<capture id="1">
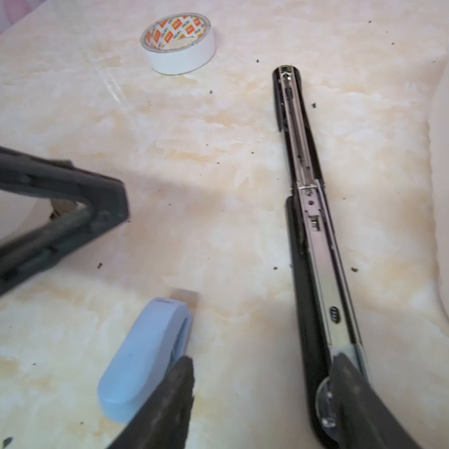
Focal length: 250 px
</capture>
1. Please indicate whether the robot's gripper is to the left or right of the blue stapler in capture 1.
Right.
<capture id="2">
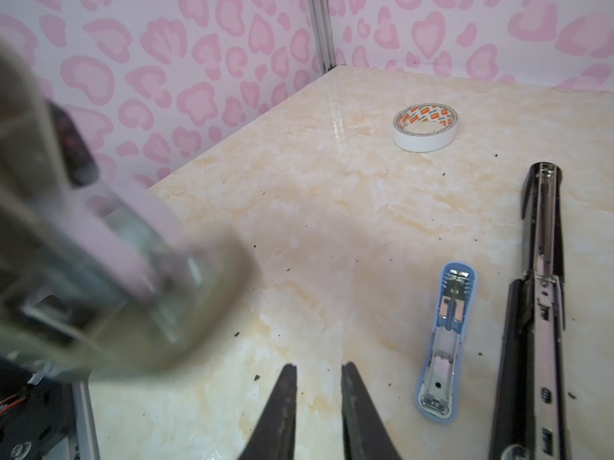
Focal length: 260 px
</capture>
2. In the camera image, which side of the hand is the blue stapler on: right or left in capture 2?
Right.
